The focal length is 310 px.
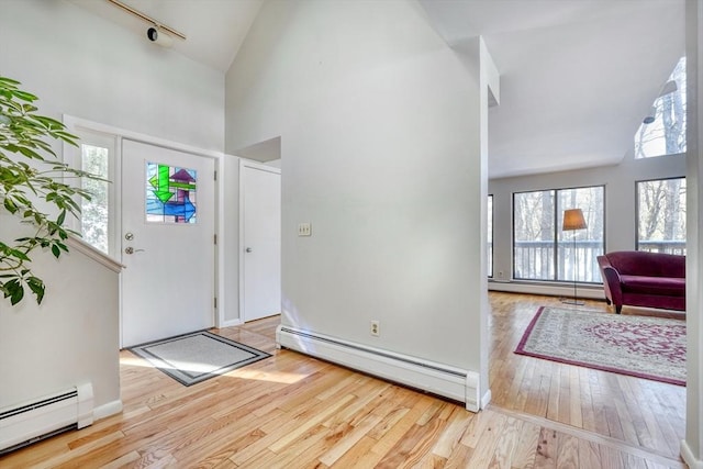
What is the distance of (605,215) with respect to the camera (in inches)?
198

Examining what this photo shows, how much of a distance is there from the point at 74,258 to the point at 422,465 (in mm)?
2045

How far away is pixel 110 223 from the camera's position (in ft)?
9.02

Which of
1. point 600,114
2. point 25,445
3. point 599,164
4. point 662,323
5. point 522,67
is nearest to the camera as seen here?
point 25,445

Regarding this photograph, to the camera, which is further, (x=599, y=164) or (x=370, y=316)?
(x=599, y=164)

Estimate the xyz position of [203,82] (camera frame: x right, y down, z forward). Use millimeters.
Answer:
(-1621, -1663, 3422)

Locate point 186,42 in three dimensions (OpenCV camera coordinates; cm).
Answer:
(-167, -194, 314)

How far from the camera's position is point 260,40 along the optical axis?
3246mm

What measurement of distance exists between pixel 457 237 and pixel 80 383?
7.49 ft

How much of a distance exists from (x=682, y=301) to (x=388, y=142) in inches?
172

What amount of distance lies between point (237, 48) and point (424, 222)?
298cm

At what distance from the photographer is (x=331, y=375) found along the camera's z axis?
2.31 m

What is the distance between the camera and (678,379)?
2188 mm

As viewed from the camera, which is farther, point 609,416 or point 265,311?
point 265,311

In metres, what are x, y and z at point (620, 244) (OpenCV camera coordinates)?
(4.21, 0.15, 4.88)

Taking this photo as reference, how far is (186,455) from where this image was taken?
1.45 m

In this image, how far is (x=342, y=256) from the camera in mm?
2502

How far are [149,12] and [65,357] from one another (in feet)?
9.59

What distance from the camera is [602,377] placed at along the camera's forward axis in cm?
226

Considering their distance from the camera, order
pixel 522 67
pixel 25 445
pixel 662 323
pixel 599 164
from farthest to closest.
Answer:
pixel 599 164
pixel 662 323
pixel 522 67
pixel 25 445

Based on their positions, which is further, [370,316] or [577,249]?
[577,249]

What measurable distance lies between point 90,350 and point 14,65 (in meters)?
2.16

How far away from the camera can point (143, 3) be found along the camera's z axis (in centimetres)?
275
